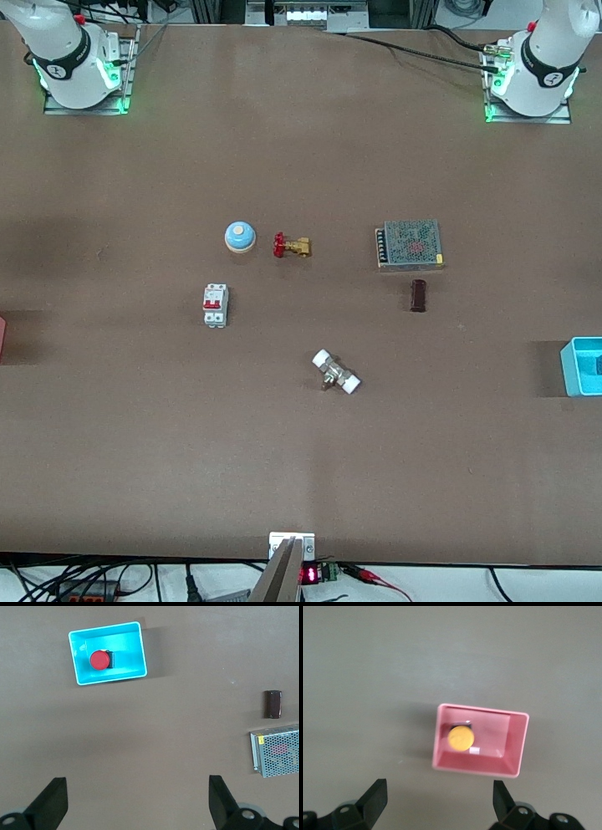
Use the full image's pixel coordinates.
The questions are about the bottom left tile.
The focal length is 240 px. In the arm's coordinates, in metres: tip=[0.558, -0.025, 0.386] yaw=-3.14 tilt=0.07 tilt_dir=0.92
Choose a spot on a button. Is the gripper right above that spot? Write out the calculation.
Button: at (100, 661)
Where the gripper would land: (157, 693)
Offset right in the picture ~ -0.110 m
Offset up in the picture ~ 0.077 m
Picture right, in the arm's axes = (cos(yaw), sin(yaw)) = (cos(-3.14), sin(-3.14)) = (-1.000, -0.002)
Picture up, in the arm's axes = (-sin(yaw), cos(yaw)) = (0.002, -1.000)
Move = offset right * picture right + offset up * picture up = -0.110 * (-1.000, -0.002) + 0.077 * (0.002, -1.000) = (0.110, -0.077) m
Target = tip + move = (0.558, -0.025) + (0.110, -0.077) = (0.668, -0.102) m
Length of the move = sqrt(0.110**2 + (-0.077)**2) = 0.134 m
Lined up (within 0.02 m)? 0.134 >= 0.02, so no
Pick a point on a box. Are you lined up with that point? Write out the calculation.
Box: at (135, 651)
Where the gripper would land: (157, 693)
Offset right in the picture ~ -0.051 m
Offset up in the picture ~ 0.095 m
Picture right, in the arm's axes = (cos(yaw), sin(yaw)) = (cos(-3.14), sin(-3.14)) = (-1.000, -0.002)
Picture up, in the arm's axes = (-sin(yaw), cos(yaw)) = (0.002, -1.000)
Move = offset right * picture right + offset up * picture up = -0.051 * (-1.000, -0.002) + 0.095 * (0.002, -1.000) = (0.051, -0.095) m
Target = tip + move = (0.558, -0.025) + (0.051, -0.095) = (0.609, -0.120) m
Length of the move = sqrt(0.051**2 + (-0.095)**2) = 0.108 m
Lined up (within 0.02 m)? 0.108 >= 0.02, so no
